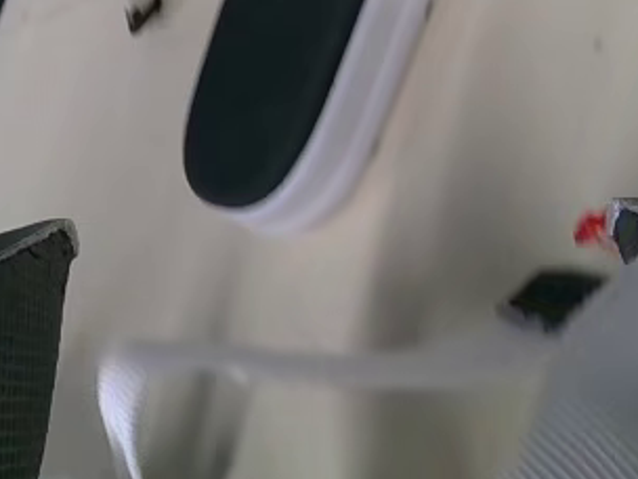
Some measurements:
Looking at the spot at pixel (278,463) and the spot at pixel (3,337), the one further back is the spot at pixel (278,463).
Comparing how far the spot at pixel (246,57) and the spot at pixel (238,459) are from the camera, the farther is the spot at pixel (246,57).
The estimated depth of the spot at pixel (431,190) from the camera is 22 cm.
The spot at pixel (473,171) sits 21 cm from the camera.
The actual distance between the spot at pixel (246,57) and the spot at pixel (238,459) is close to 13 cm.
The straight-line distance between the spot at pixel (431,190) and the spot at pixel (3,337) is 15 cm.
